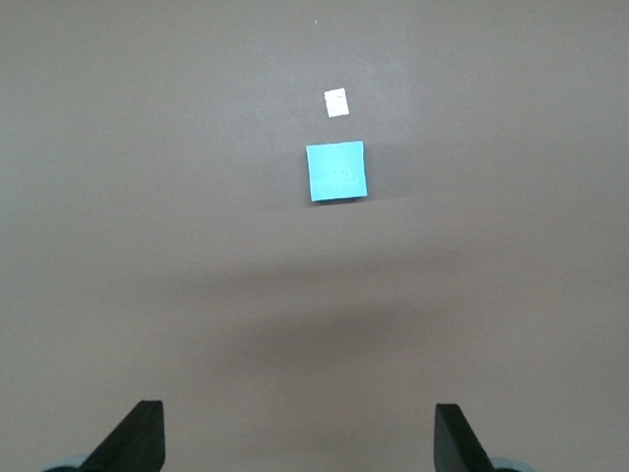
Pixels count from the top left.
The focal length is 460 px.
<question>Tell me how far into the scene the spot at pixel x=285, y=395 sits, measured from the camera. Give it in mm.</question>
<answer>589 millimetres</answer>
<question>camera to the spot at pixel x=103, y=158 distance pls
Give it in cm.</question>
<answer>55 centimetres</answer>
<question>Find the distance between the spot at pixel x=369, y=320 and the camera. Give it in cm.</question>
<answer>57 centimetres</answer>
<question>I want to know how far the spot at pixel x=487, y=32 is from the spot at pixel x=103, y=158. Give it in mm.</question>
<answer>473 millimetres</answer>
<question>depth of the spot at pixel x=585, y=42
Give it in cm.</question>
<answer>52 centimetres</answer>
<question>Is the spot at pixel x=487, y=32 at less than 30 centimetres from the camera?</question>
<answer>nope</answer>
